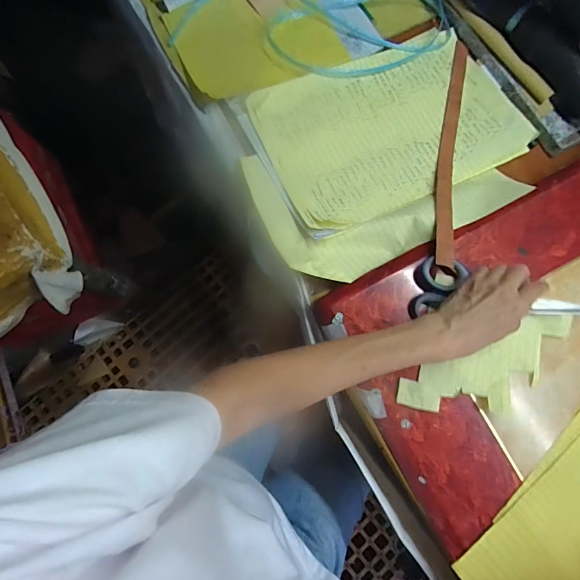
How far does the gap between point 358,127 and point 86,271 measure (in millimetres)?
521

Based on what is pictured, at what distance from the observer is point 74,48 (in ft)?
4.172

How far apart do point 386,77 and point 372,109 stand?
5.6cm

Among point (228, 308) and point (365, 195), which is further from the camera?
point (228, 308)

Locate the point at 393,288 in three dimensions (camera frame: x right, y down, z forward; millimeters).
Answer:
(120, -2, 441)

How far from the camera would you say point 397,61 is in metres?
0.535

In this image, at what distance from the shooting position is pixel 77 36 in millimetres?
1260

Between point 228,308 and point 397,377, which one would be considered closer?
point 397,377

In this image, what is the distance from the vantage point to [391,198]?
1.583 feet

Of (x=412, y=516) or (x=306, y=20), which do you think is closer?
(x=412, y=516)

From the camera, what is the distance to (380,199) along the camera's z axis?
48.3cm

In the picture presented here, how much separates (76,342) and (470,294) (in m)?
1.083

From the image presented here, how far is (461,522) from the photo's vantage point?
15.57 inches

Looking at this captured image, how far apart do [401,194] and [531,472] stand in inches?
13.60

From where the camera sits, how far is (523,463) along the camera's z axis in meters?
0.406

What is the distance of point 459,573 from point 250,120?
0.573m

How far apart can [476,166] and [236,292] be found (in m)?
0.746

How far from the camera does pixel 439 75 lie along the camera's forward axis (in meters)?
0.540

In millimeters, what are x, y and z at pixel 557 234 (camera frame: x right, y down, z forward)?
(322, -67, 456)

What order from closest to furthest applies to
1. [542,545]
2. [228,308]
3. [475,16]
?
1. [542,545]
2. [475,16]
3. [228,308]

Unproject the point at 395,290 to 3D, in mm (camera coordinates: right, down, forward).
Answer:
(122, 1, 440)

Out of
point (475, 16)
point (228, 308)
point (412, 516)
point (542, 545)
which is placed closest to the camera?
point (542, 545)

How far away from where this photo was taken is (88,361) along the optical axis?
106.5cm
